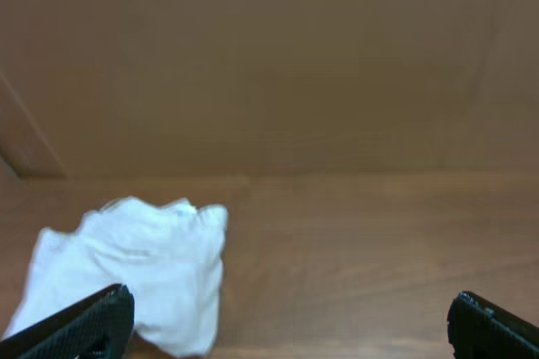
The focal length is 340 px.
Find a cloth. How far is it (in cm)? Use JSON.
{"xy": [142, 246], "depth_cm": 50.5}
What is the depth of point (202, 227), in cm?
53.6
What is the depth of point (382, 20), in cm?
52.0
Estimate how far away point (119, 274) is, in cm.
45.5
